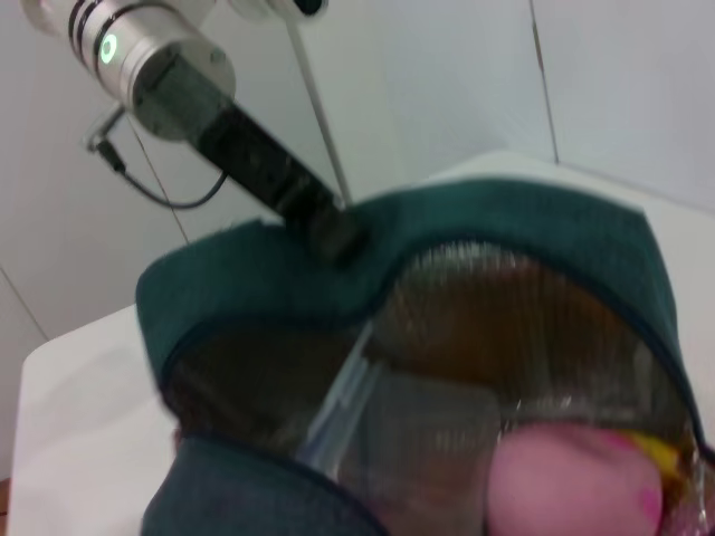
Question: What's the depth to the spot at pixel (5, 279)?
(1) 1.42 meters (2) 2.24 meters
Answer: (1)

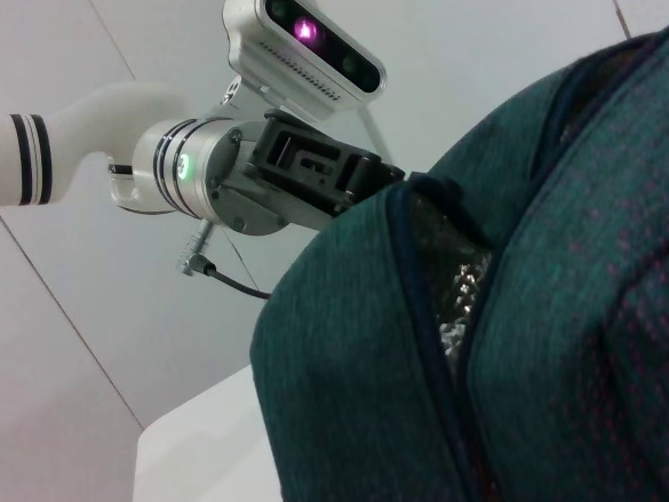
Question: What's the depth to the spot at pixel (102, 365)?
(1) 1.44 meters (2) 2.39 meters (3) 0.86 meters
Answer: (1)

